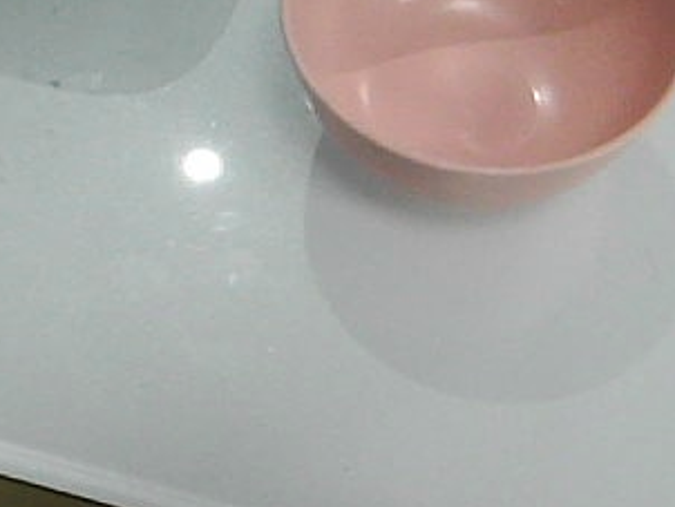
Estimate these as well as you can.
The camera sees pixel x=202, y=302 at a depth of 37 cm.
Depth-wise, of pixel x=588, y=501 and pixel x=45, y=56, the nearer is pixel x=588, y=501.
The depth of pixel x=488, y=342 is 37 cm.
Pixel x=3, y=311 appears at a camera distance of 37 cm.
Pixel x=669, y=367 and pixel x=3, y=311 are 22 cm apart.
Seen from the camera, pixel x=168, y=358 lies at a depth of 36 cm.
The depth of pixel x=669, y=367 is 37 cm.
